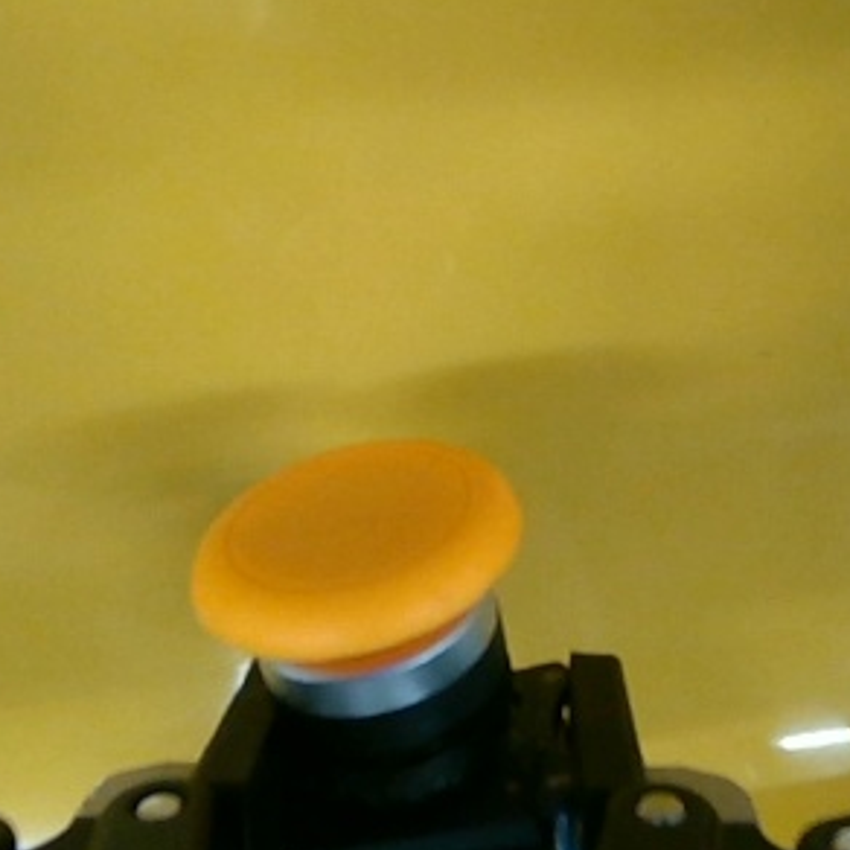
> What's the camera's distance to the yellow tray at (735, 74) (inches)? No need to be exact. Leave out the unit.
7
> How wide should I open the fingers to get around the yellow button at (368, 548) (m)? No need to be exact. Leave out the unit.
0.04
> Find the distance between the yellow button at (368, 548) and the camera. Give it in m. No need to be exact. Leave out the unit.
0.14
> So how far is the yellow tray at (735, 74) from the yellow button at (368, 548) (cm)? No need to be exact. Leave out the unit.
9
